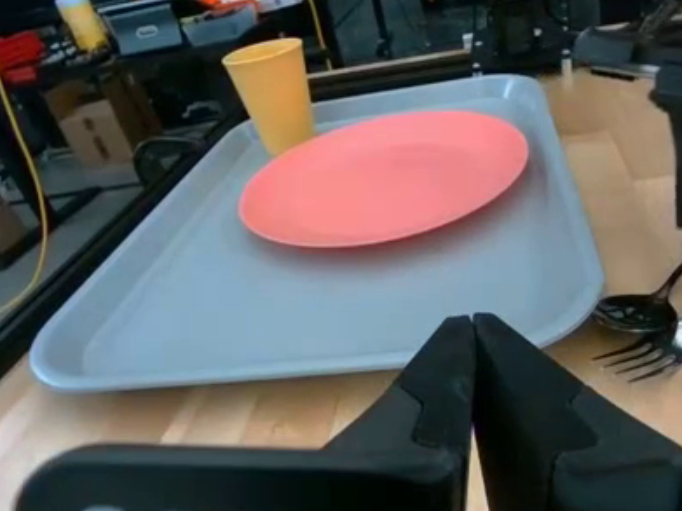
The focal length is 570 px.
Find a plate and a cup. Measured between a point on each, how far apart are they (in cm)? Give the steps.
Plate: pixel (403, 171), depth ≈ 50.1 cm
Cup: pixel (264, 67), depth ≈ 53.7 cm
Difference in the image plane ≈ 17.0 cm
Depth difference = 53.7 − 50.1 = 3.6 cm
Distance = √(difference in the image plane² + depth difference²) = √(17.0² + 3.6²) = 17.4 cm
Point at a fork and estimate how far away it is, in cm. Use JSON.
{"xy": [660, 353], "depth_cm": 27.7}
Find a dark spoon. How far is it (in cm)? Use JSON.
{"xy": [628, 313], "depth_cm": 29.5}
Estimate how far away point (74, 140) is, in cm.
318.0
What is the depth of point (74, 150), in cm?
322.0
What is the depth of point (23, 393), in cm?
34.6
